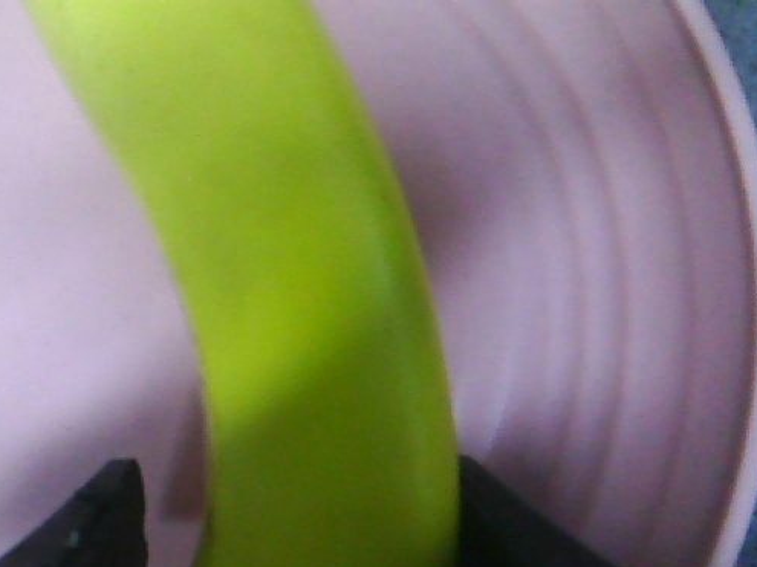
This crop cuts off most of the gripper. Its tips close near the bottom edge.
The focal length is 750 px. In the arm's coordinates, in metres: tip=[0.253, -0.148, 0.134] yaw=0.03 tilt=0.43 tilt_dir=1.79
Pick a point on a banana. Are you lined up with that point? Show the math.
Banana: pixel (302, 384)
Spot straight below the gripper: (284, 550)
Offset right in the image ≈ 0.003 m
Offset up in the image ≈ 0.026 m
Image right, in the arm's axes = (cos(yaw), sin(yaw)) = (cos(0.03), sin(0.03)) = (1.000, 0.030)
Image up, in the arm's axes = (-sin(yaw), cos(yaw)) = (-0.030, 1.000)
Move = offset right * image right + offset up * image up = 0.003 * (1.000, 0.030) + 0.026 * (-0.030, 1.000) = (0.002, 0.026) m
New position = tip + move = (0.253, -0.148) + (0.002, 0.026) = (0.255, -0.122) m
Length of the move = sqrt(0.002^2 + 0.026^2) = 0.026 m
Lined up (within 0.02 m)? 0.026 >= 0.02, so no
